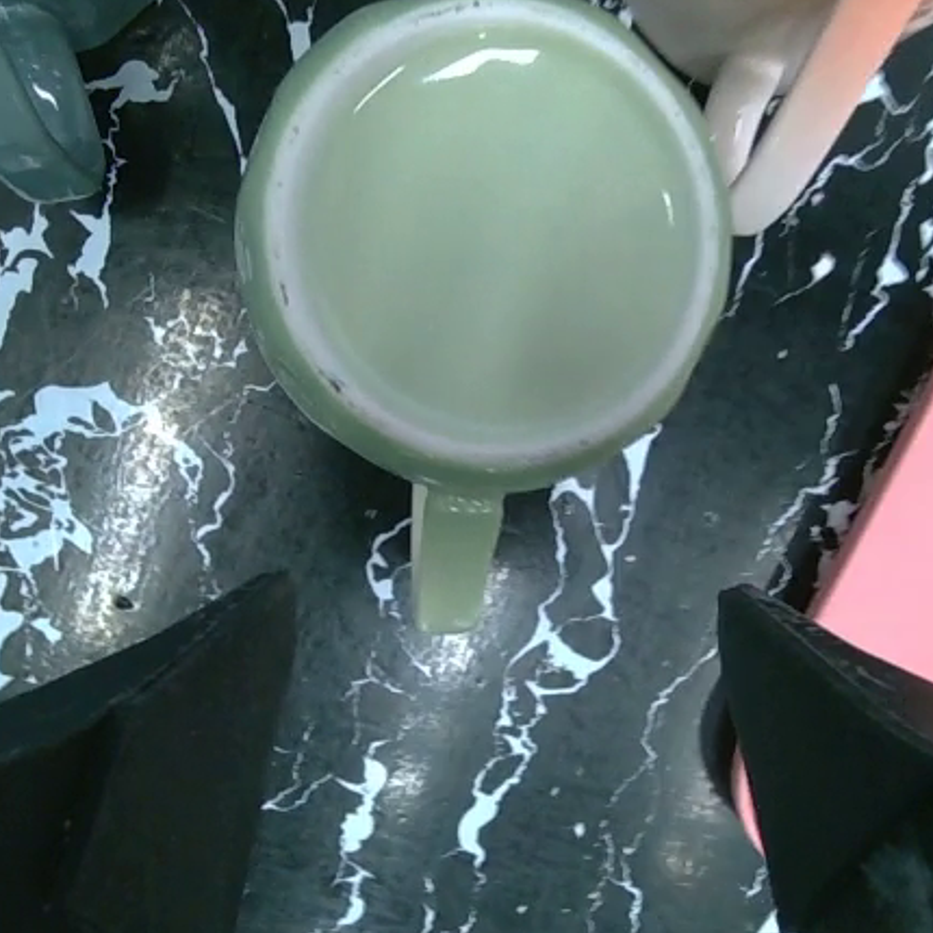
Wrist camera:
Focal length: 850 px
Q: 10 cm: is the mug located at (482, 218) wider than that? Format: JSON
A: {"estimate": false}
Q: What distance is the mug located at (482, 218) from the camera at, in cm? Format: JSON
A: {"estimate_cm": 12.9}
